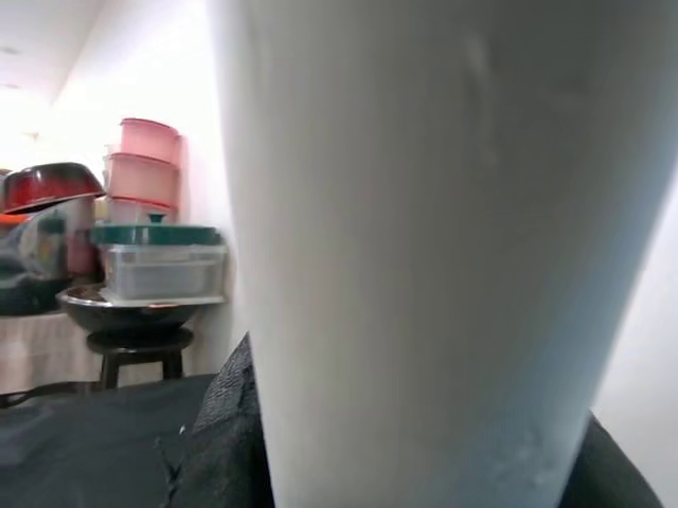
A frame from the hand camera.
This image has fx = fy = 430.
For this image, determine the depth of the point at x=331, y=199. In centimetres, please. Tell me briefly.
5.0 cm from the camera.
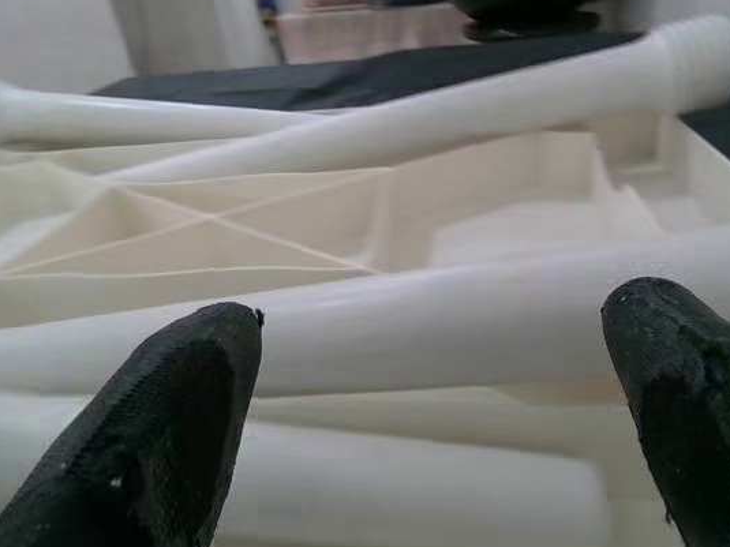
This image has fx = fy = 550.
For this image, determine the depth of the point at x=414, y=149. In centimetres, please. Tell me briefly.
32.9 cm from the camera.
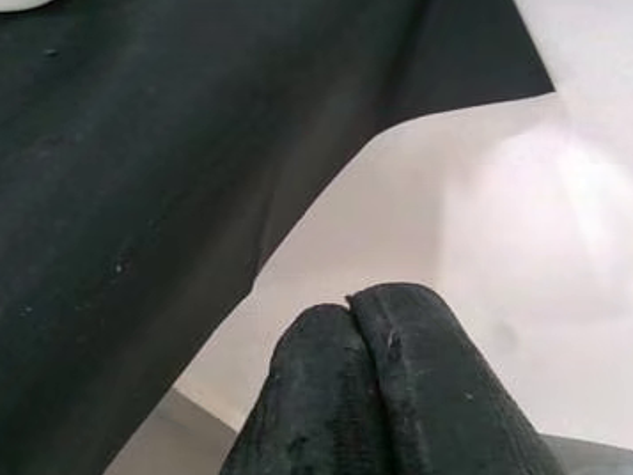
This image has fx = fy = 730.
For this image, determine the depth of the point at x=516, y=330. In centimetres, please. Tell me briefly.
57.5 cm from the camera.
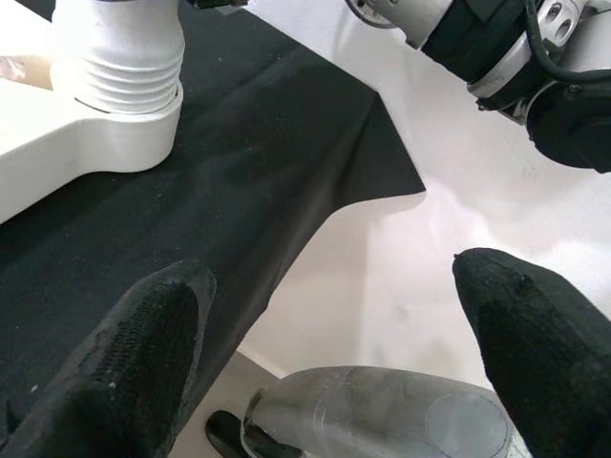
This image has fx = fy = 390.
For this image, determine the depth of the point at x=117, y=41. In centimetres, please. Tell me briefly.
17.7 cm from the camera.
